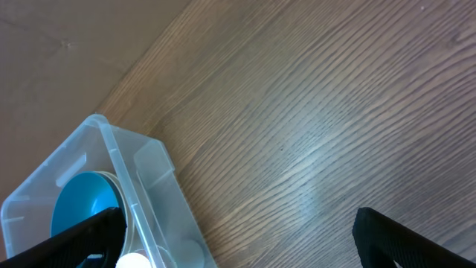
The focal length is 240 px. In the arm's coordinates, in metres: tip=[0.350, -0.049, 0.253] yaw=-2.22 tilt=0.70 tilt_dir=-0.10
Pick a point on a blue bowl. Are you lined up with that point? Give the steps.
Blue bowl: pixel (90, 194)
Going straight down, the gripper lands at: (312, 185)
Offset right in the picture: about -0.380 m
Offset up in the picture: about -0.027 m
Picture right, in the arm's axes = (cos(yaw), sin(yaw)) = (cos(-2.22), sin(-2.22)) = (-0.605, -0.797)
Picture up, in the arm's axes = (-sin(yaw), cos(yaw)) = (0.797, -0.605)
Move = offset right * picture right + offset up * picture up = -0.380 * (-0.605, -0.797) + (-0.027) * (0.797, -0.605) = (0.208, 0.319) m
Goal = tip + move = (0.350, -0.049) + (0.208, 0.319) = (0.558, 0.270) m
Length of the move = sqrt(0.208^2 + 0.319^2) = 0.381 m
Lined up (within 0.02 m)? 0.381 >= 0.02, so no
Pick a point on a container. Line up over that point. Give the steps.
Container: pixel (120, 155)
Going straight down, the gripper lands at: (312, 185)
Offset right in the picture: about -0.229 m
Offset up in the picture: about 0.037 m
Picture right, in the arm's axes = (cos(yaw), sin(yaw)) = (cos(-2.22), sin(-2.22)) = (-0.605, -0.797)
Picture up, in the arm's axes = (-sin(yaw), cos(yaw)) = (0.797, -0.605)
Move = offset right * picture right + offset up * picture up = -0.229 * (-0.605, -0.797) + 0.037 * (0.797, -0.605) = (0.168, 0.160) m
Goal = tip + move = (0.350, -0.049) + (0.168, 0.160) = (0.518, 0.111) m
Length of the move = sqrt(0.168^2 + 0.160^2) = 0.232 m
Lined up before moving (within 0.02 m)? 0.232 >= 0.02, so no
